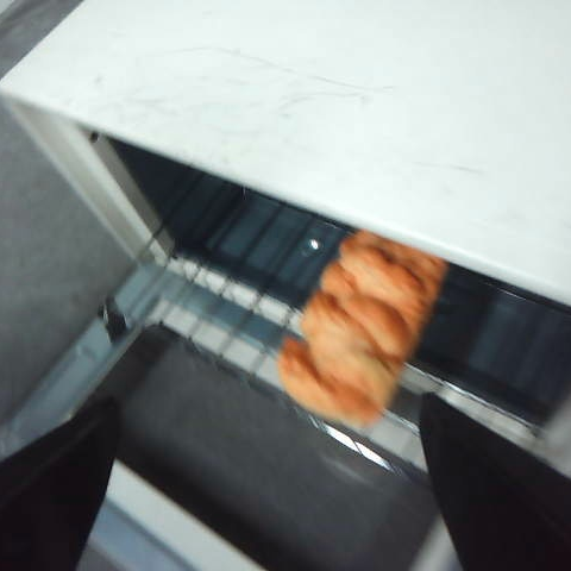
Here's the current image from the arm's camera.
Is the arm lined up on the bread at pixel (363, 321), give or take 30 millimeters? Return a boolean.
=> False
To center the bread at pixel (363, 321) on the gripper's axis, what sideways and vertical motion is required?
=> The sideways and vertical offset from the gripper's axis to the bread at pixel (363, 321) is 0.043 meters to the right and 0.033 meters down.
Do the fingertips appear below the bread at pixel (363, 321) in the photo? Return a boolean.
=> True.
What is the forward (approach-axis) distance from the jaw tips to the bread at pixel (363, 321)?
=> Measured along the approach axis, the fingertips are short of the bread at pixel (363, 321) by 0.119 meters.
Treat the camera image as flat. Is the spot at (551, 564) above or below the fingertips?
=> The spot at (551, 564) appears below the fingertips in the camera image.
